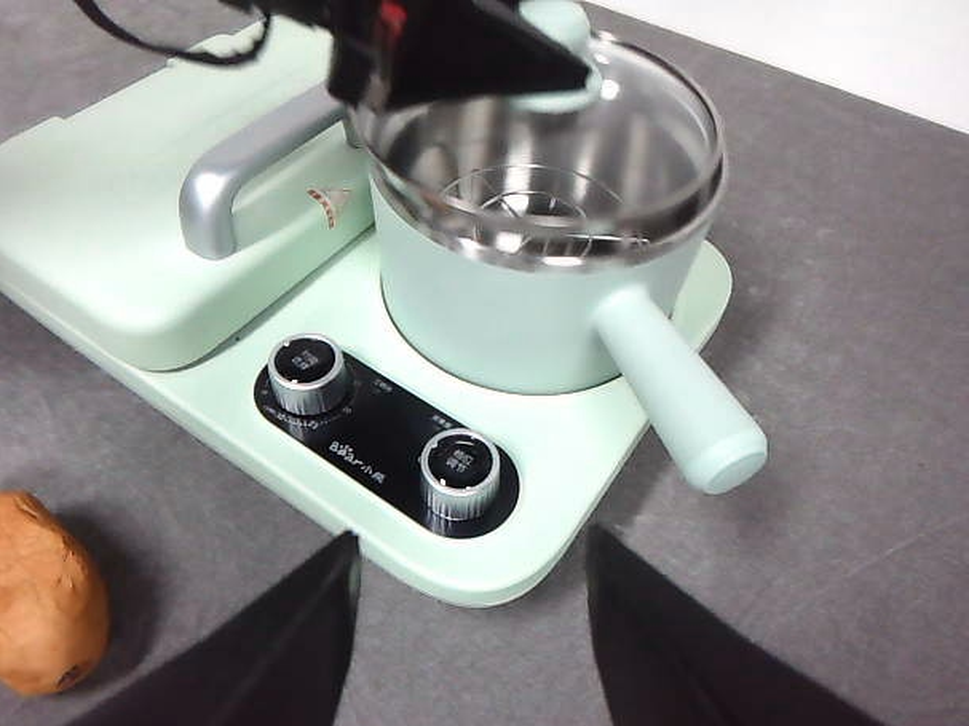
- If the potato at [27, 586] were nudged slightly to the right in the image, would the gap between it and the lid at [516, 184] in the photo shrink?
Options: yes | no
- yes
- Making a two-panel strip of the lid at [516, 184] and the potato at [27, 586] arranged as they are in the photo, which panel goes on the right, the lid at [516, 184] or the potato at [27, 586]?
Options: the lid | the potato
- the lid
- If the image were displayed upside down on a monitor, which of the potato at [27, 586] or the lid at [516, 184] would a viewer see further up the screen?
Options: the potato | the lid
- the potato
